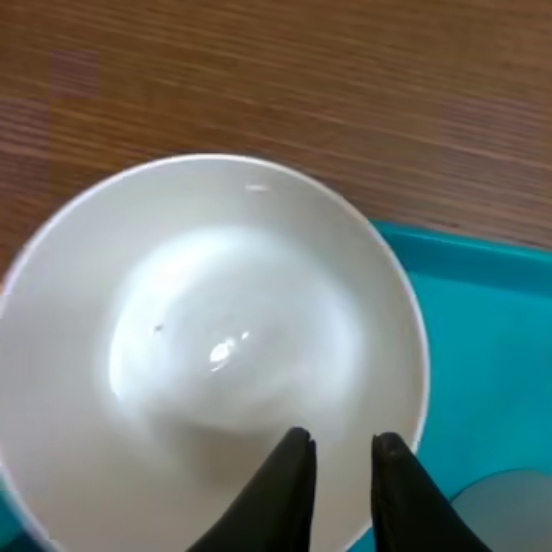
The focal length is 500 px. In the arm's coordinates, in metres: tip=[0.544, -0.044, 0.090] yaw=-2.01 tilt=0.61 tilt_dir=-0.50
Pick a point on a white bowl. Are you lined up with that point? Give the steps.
White bowl: pixel (198, 353)
Spot straight below the gripper: (332, 410)
Gap right in the picture ≈ -0.047 m
Gap up in the picture ≈ 0.018 m
Picture right, in the arm's axes = (cos(yaw), sin(yaw)) = (cos(-2.01), sin(-2.01)) = (-0.425, -0.905)
Picture up, in the arm's axes = (-sin(yaw), cos(yaw)) = (0.905, -0.425)
Move = gap right × picture right + gap up × picture up = -0.047 × (-0.425, -0.905) + 0.018 × (0.905, -0.425) = (0.036, 0.035) m
Target = tip + move = (0.544, -0.044) + (0.036, 0.035) = (0.580, -0.009) m
Distance to move = √(0.036² + 0.035²) = 0.050 m
Lined up (within 0.02 m)? 0.050 ≥ 0.02, so no
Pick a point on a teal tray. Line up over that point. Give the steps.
Teal tray: pixel (528, 353)
Spot straight below the gripper: (332, 410)
Gap right in the picture ≈ 0.073 m
Gap up in the picture ≈ 0.019 m
Picture right, in the arm's axes = (cos(yaw), sin(yaw)) = (cos(-2.01), sin(-2.01)) = (-0.425, -0.905)
Picture up, in the arm's axes = (-sin(yaw), cos(yaw)) = (0.905, -0.425)
Move = gap right × picture right + gap up × picture up = 0.073 × (-0.425, -0.905) + 0.019 × (0.905, -0.425) = (-0.014, -0.074) m
Target = tip + move = (0.544, -0.044) + (-0.014, -0.074) = (0.530, -0.118) m
Distance to move = √((-0.014)² + (-0.074)²) = 0.075 m
Lined up before moving (within 0.02 m)? 0.075 ≥ 0.02, so no
